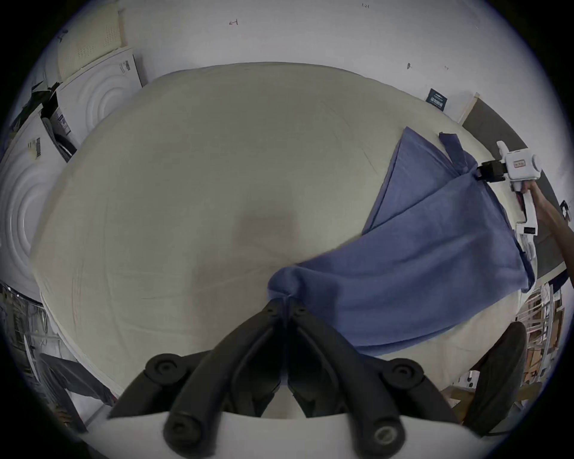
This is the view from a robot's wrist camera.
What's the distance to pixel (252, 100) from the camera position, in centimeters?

It's 25.7 cm away.

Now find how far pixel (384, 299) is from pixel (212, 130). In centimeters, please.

About 29.4 cm apart.

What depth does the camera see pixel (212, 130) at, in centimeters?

20.3 cm, roughly.

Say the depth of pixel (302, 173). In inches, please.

It's about 6.8 in away.

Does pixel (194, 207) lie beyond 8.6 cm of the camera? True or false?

True.

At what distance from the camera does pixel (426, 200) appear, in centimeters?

Somewhere near 17.4 cm.

